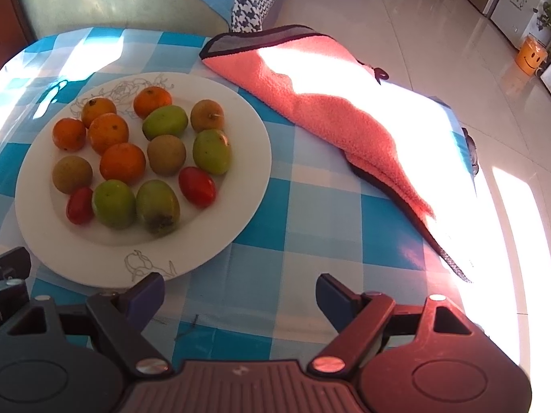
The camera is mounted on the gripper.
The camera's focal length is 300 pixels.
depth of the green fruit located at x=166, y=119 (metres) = 0.210
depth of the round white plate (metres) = 0.173
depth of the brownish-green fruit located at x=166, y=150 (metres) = 0.198
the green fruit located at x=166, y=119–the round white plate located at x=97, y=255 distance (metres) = 0.109
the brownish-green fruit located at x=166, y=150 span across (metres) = 0.027
